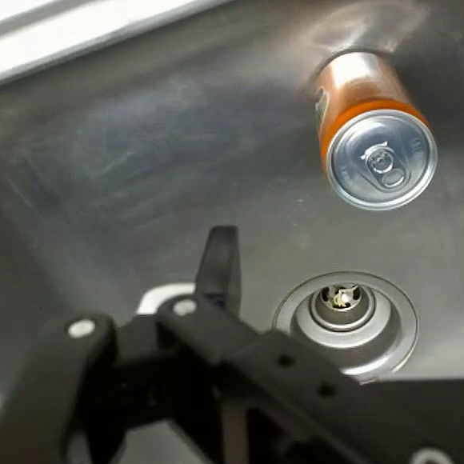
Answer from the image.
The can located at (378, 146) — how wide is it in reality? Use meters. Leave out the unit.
0.050

